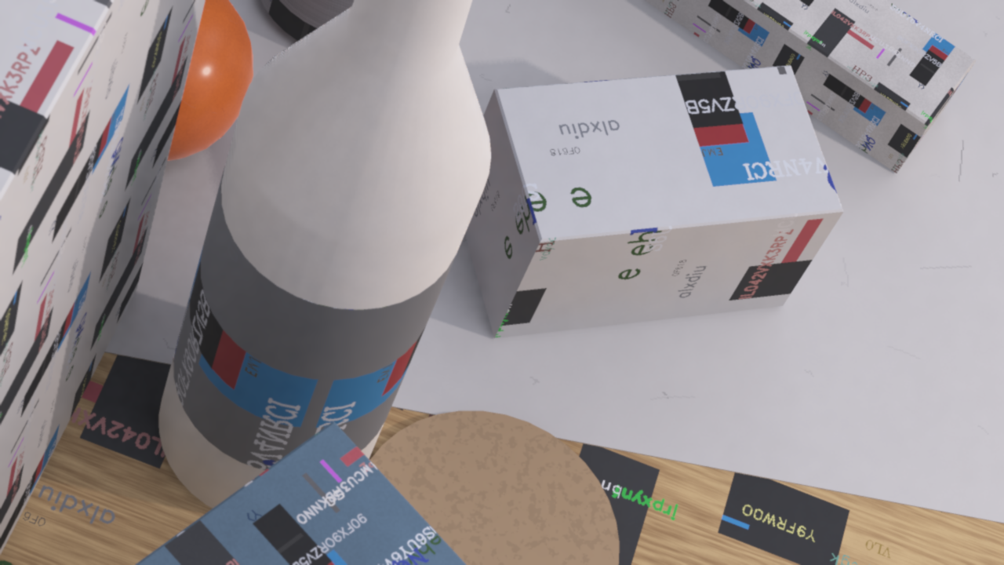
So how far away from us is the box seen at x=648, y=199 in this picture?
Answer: 93.8 centimetres
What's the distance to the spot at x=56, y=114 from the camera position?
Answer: 63.2 centimetres
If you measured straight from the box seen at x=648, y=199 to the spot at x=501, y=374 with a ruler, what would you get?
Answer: 8.8 centimetres
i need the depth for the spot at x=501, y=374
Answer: 96.9 centimetres
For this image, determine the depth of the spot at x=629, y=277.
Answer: 96.0 centimetres
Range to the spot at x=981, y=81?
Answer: 109.8 centimetres
